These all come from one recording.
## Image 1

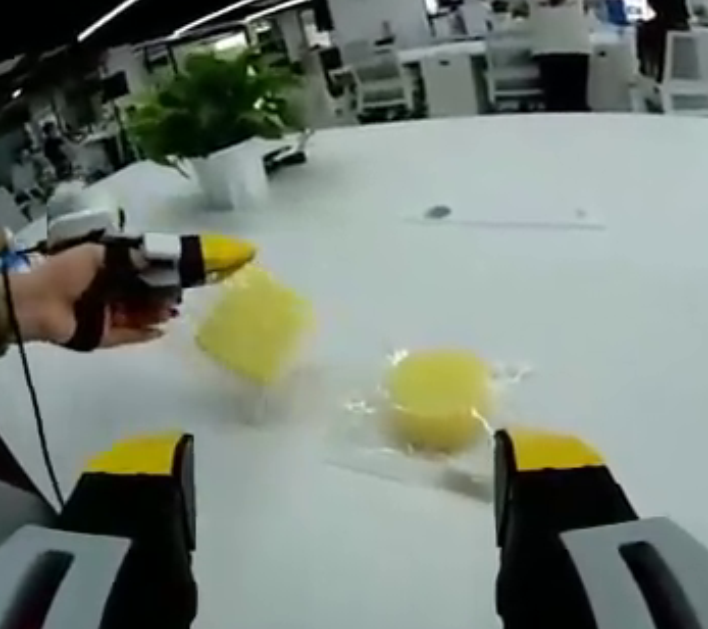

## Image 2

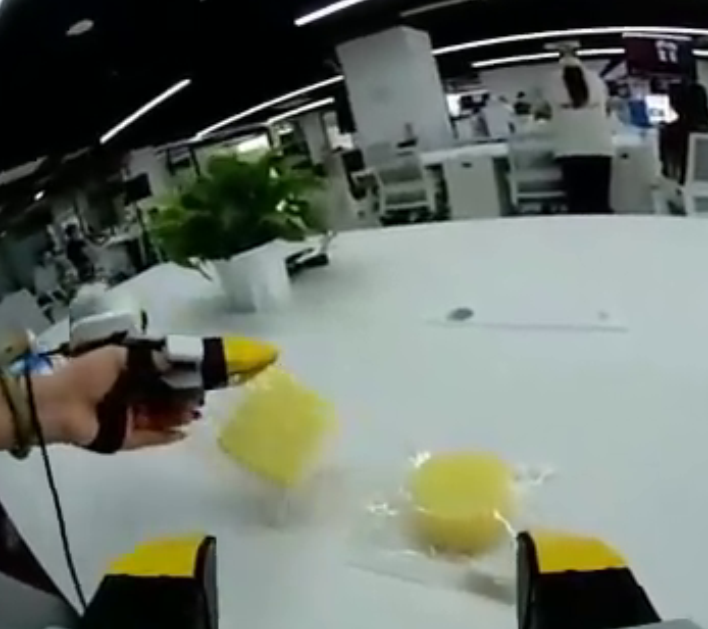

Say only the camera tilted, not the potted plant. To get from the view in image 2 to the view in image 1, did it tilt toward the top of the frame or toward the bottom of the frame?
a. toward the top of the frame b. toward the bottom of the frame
b
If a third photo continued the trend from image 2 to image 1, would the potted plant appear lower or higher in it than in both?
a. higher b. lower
a
